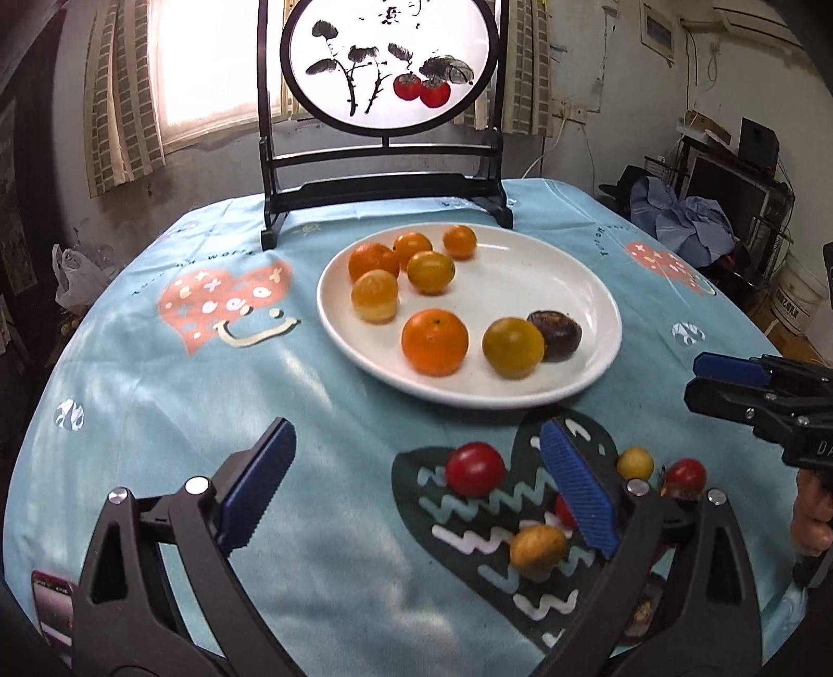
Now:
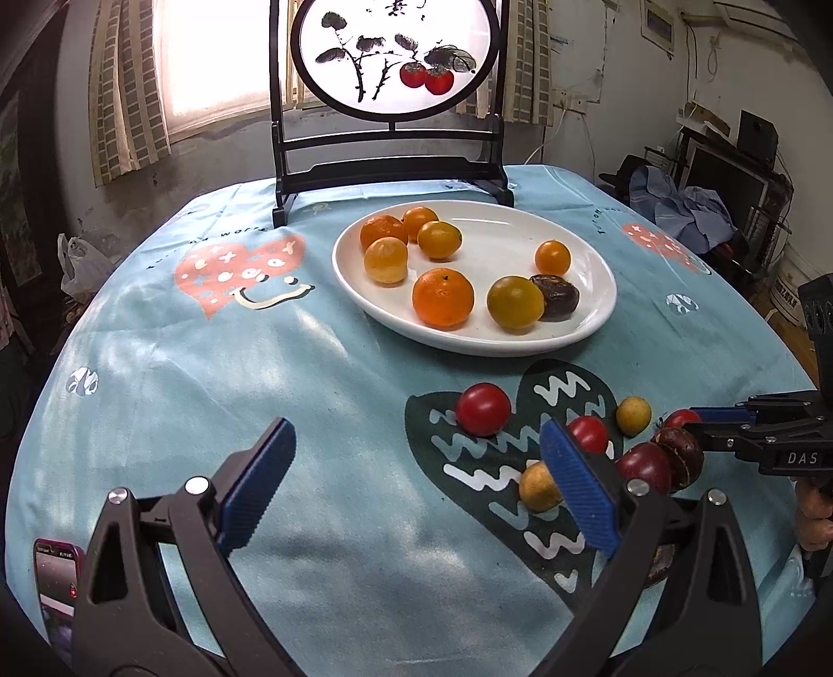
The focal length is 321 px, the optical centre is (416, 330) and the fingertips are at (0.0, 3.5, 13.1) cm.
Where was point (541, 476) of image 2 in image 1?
[534, 539]
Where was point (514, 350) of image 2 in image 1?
[510, 404]
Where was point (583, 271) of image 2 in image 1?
[587, 306]
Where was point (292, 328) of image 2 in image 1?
[275, 371]
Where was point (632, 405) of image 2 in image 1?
[634, 458]
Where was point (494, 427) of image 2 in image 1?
[486, 489]
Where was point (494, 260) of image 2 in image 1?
[491, 291]
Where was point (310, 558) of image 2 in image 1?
[295, 616]
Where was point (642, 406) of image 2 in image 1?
[644, 460]
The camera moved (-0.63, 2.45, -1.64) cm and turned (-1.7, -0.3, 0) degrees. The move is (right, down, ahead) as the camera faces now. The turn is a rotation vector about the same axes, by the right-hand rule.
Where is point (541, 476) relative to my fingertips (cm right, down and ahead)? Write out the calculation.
Same point in image 1: (534, 539)
Lens distortion: too large to triangulate
Depth ~ 13.5 cm
Right of the camera ~ 6.0 cm
Down from the camera ~ 7.1 cm
Offset = (right, down, depth) - fingertips = (6.0, 7.1, 13.5) - (0.0, 3.5, 13.1) = (6.0, 3.6, 0.4) cm
Between the fingers? no
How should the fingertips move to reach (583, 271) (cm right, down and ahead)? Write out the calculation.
Same point in image 1: (587, 306)
Lens distortion: too large to triangulate
Depth ~ 28.7 cm
Right of the camera ~ 16.8 cm
Down from the camera ~ -5.9 cm
Offset = (right, down, depth) - fingertips = (16.8, -5.9, 28.7) - (0.0, 3.5, 13.1) = (16.8, -9.4, 15.6) cm
Between the fingers? no
